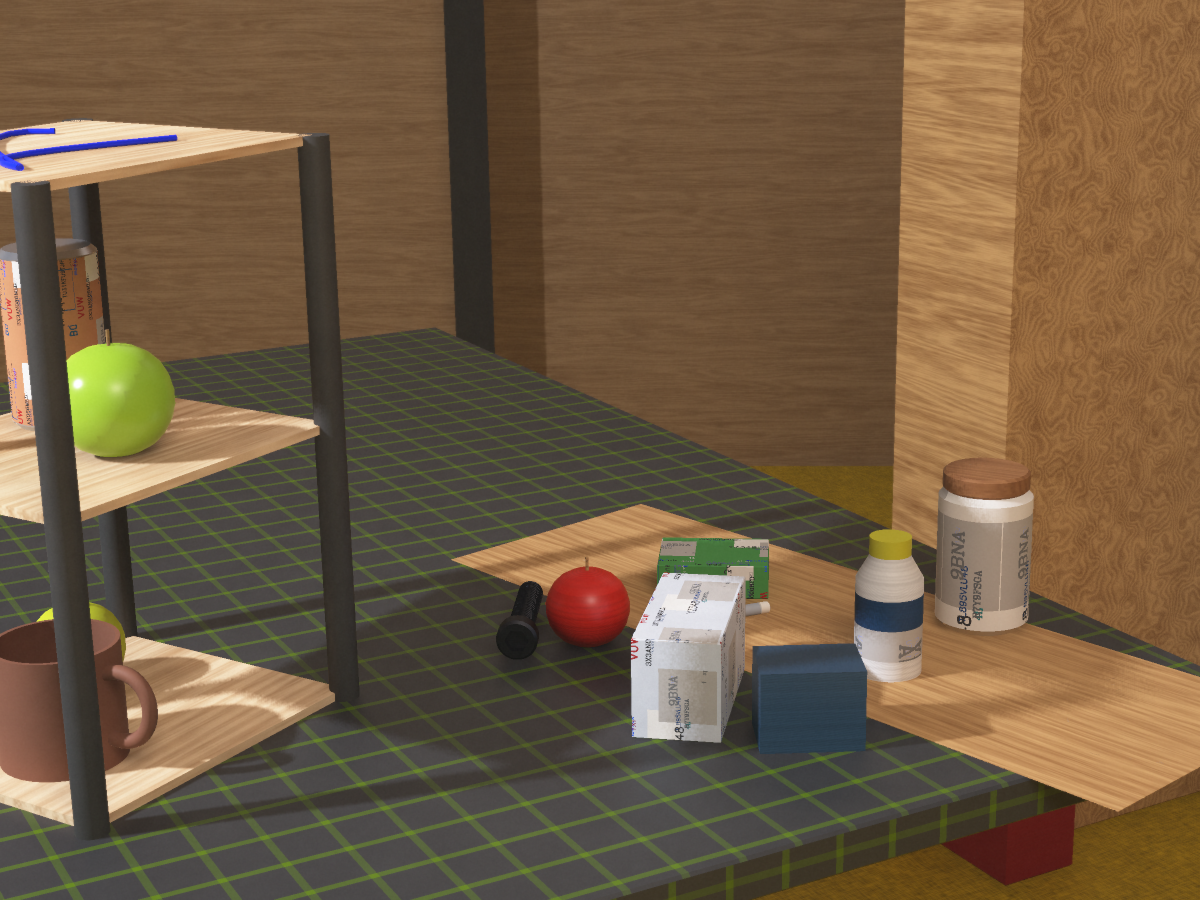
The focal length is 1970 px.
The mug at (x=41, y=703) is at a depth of 4 ft.
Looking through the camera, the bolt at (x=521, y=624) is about 5 ft away.
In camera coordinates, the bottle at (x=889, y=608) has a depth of 5 ft.
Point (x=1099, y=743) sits 4 ft from the camera.
